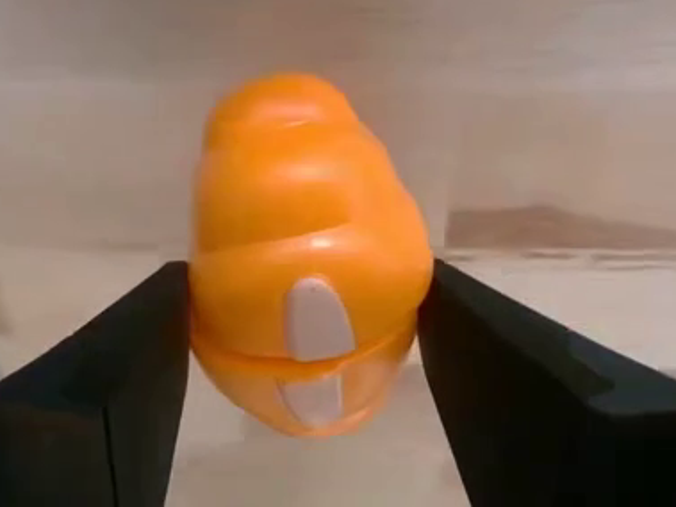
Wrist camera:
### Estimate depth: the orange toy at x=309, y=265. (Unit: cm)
8.6 cm

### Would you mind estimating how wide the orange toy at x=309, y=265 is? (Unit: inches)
1.5 in

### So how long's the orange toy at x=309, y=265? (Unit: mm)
60 mm

